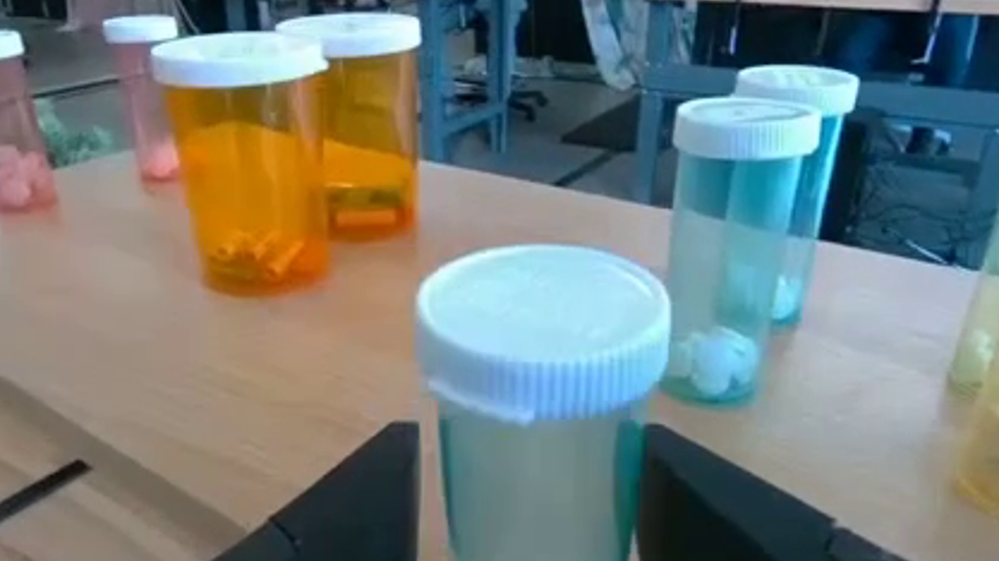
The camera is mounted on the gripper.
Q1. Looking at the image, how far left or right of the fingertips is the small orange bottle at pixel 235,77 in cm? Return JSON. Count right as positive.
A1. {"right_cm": -6.8}

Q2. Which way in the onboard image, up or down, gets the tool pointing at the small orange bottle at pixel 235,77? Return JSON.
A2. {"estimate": "up"}

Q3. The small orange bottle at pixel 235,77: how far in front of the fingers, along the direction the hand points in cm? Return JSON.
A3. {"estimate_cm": 11.3}

